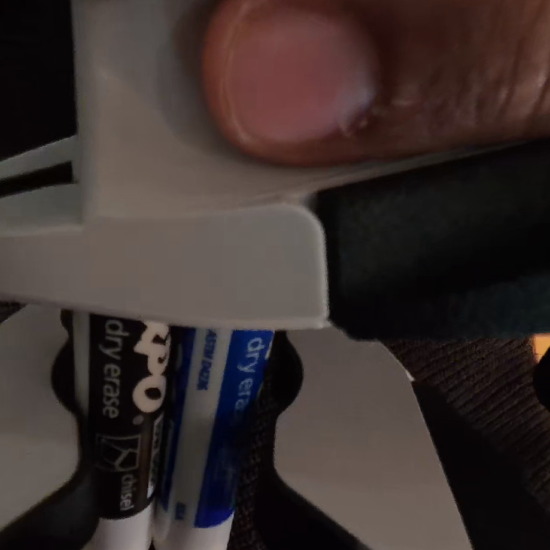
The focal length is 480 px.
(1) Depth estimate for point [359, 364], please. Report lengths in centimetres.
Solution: 9.9
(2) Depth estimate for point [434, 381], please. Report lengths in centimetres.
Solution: 22.8
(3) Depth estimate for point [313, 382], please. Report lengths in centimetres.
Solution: 9.2
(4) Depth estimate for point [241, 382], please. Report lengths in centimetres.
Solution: 8.3
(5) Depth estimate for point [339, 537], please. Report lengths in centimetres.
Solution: 6.5
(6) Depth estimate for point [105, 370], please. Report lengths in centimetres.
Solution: 7.5
